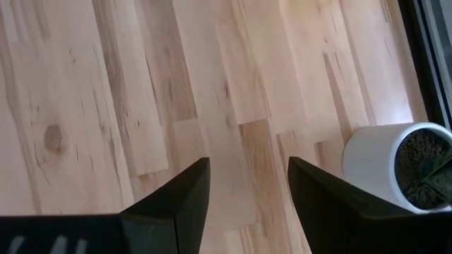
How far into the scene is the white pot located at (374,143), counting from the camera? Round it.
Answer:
26 cm
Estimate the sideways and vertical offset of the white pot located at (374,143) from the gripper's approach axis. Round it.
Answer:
right by 15 cm / down by 5 cm
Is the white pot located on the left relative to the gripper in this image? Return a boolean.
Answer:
false
